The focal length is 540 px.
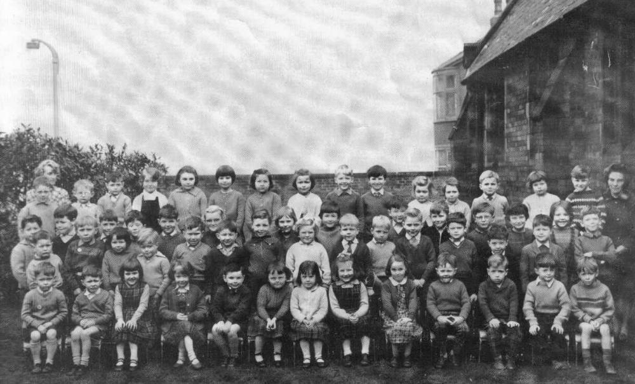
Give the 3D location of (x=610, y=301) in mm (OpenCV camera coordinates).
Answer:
(2874, 1068, 5273)

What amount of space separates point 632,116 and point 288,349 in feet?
21.2

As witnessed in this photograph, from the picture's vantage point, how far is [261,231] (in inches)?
235

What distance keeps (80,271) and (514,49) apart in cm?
918

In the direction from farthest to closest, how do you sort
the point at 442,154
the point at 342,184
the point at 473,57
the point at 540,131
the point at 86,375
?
the point at 442,154 → the point at 473,57 → the point at 540,131 → the point at 342,184 → the point at 86,375

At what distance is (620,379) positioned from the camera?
4859 mm

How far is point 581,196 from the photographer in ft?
20.8

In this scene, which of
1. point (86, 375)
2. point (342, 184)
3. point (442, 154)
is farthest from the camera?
point (442, 154)

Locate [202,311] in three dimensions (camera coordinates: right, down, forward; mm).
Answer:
(-1166, 1211, 5438)

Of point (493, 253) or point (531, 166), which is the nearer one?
point (493, 253)

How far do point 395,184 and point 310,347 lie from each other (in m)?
10.1

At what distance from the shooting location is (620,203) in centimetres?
600

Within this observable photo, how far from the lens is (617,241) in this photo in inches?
232

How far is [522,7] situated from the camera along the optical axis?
1445 centimetres

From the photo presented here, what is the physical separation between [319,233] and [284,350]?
4.41 ft

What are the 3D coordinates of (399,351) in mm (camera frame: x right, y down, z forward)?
(807, 1574, 5320)

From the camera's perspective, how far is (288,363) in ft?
17.7

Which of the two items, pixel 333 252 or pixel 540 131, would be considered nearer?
pixel 333 252

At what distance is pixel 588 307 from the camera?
5328mm

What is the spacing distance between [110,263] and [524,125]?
871 cm

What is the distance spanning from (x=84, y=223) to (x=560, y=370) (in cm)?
511

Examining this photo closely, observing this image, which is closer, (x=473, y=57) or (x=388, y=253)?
(x=388, y=253)

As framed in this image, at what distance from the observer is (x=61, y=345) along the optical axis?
5.38 metres
